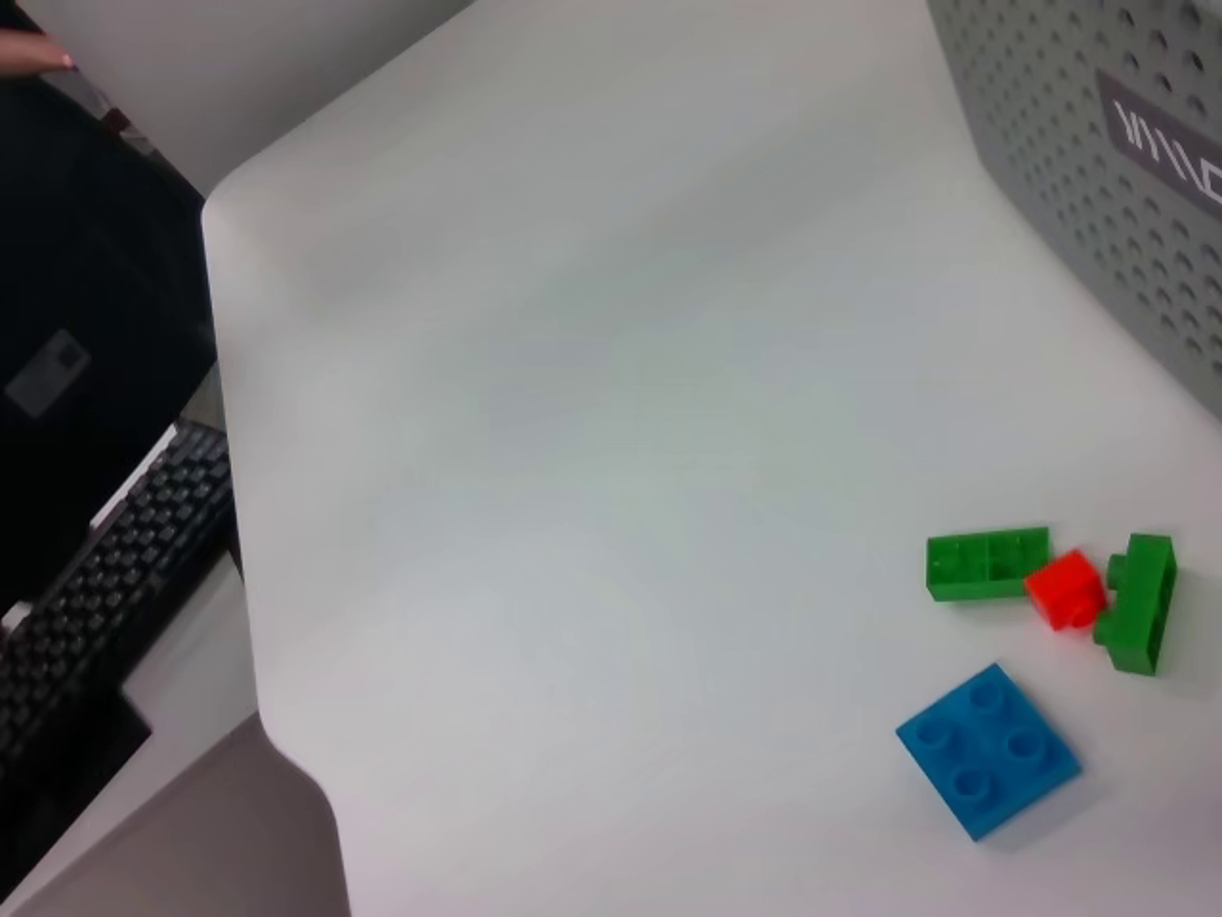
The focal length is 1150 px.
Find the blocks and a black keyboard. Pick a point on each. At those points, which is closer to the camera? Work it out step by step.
Blocks: at (990, 751), depth ≈ 27.9 cm
Black keyboard: at (98, 591), depth ≈ 80.2 cm
Depths: 27.9 < 80.2
Closer: blocks
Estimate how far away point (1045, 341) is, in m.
0.350
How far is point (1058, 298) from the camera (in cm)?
35.5
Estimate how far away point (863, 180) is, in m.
0.426
